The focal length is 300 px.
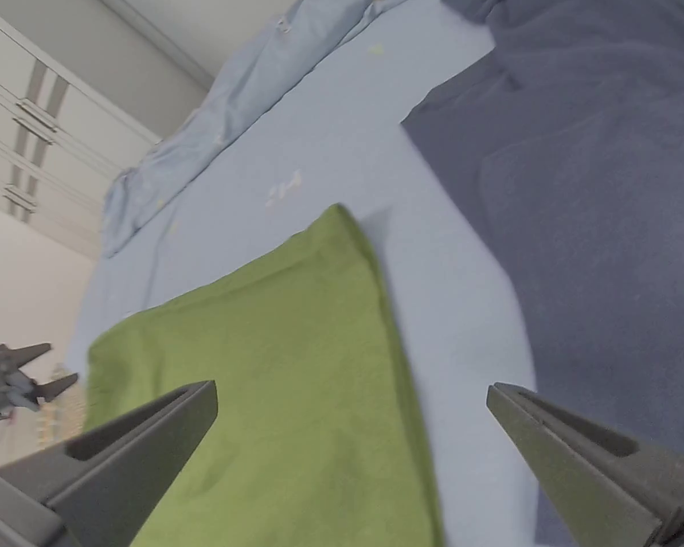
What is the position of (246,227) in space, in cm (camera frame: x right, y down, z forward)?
(-10.4, -4.9, 31.4)

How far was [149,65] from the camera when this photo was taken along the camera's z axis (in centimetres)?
103.2

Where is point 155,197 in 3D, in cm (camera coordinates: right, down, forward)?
(-45.0, -17.4, 62.7)

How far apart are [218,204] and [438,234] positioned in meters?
0.332

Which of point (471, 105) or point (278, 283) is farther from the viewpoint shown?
point (278, 283)

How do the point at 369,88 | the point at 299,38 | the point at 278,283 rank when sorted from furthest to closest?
the point at 299,38, the point at 369,88, the point at 278,283

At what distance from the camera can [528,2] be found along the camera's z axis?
15.0 centimetres

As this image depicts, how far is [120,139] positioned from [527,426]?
5.013ft

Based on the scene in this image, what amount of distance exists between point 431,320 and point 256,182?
11.17 inches

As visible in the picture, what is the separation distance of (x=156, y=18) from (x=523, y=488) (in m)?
1.813

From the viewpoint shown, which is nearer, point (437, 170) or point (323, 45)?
point (437, 170)

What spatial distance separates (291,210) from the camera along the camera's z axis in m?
0.272

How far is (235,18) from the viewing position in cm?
102.6

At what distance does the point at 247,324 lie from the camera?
0.231 meters

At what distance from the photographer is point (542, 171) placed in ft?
0.430

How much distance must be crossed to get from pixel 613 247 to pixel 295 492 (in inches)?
7.95

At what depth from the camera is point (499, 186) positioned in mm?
147

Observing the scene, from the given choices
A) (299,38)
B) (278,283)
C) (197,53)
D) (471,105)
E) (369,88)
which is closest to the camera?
(471,105)

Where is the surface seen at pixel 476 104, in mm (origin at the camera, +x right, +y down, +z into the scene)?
(94, -116, 175)

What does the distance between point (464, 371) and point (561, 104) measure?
157 mm

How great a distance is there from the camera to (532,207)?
0.131 meters

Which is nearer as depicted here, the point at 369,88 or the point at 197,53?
the point at 369,88

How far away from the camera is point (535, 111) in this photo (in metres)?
0.140
